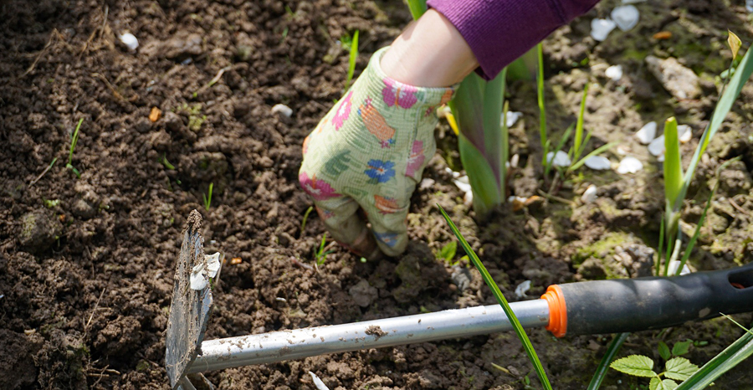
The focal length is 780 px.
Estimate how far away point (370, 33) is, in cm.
72.4
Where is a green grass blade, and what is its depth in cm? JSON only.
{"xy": [541, 102], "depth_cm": 60.9}
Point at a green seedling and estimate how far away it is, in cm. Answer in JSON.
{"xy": [352, 59], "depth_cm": 65.4}
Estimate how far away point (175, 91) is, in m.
0.64
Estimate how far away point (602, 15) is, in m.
0.74
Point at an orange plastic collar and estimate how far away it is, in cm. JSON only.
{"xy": [556, 310], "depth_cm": 50.7}
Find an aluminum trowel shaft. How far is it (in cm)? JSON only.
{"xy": [364, 335], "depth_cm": 48.9}
